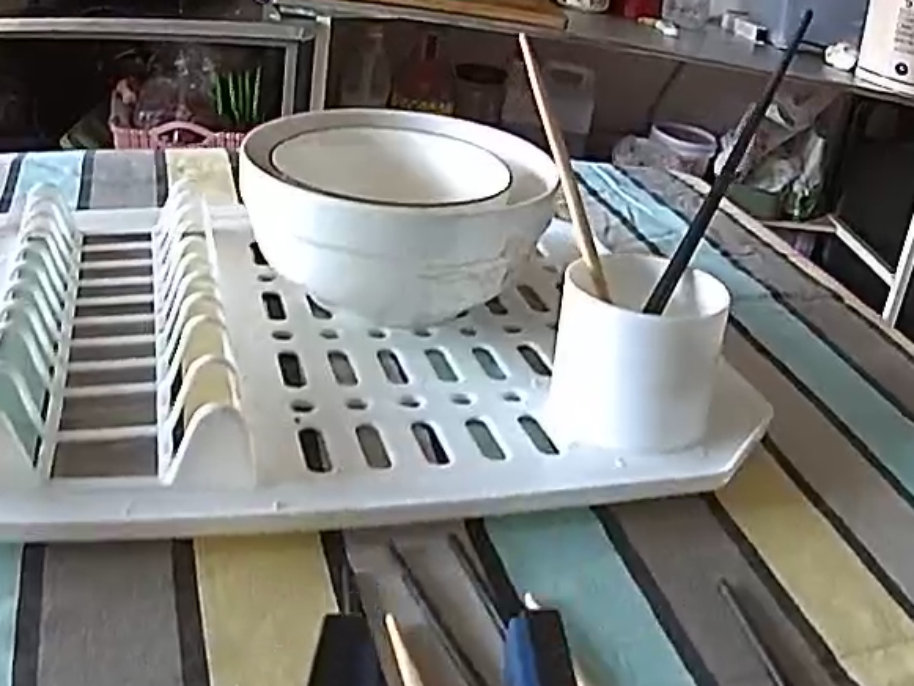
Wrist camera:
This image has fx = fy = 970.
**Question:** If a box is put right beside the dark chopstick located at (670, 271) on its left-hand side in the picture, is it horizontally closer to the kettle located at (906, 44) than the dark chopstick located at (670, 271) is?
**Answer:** No.

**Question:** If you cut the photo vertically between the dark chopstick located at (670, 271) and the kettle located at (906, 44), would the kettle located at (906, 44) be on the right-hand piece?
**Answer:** Yes.

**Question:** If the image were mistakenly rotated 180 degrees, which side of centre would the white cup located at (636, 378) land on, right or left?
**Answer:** Left.

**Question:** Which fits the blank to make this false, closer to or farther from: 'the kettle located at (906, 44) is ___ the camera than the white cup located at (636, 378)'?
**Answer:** Closer to.

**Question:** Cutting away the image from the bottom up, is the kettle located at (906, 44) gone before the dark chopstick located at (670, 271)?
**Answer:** No.

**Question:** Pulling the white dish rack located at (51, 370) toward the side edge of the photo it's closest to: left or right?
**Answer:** Left.

